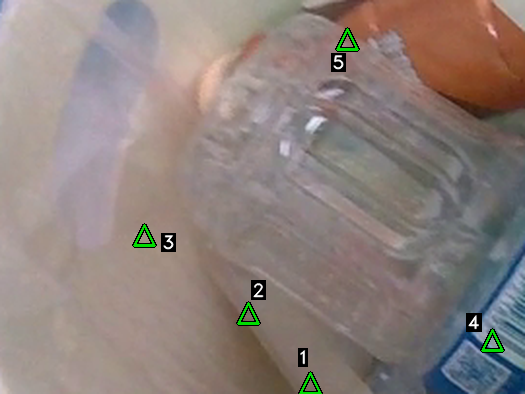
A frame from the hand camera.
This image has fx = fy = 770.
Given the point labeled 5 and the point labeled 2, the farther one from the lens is the point labeled 2.
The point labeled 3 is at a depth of 22.5 cm.
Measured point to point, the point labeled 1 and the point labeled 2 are 2.9 cm apart.
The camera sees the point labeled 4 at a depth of 16.3 cm.
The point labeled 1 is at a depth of 23.1 cm.
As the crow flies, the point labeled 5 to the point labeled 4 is 8.4 cm.
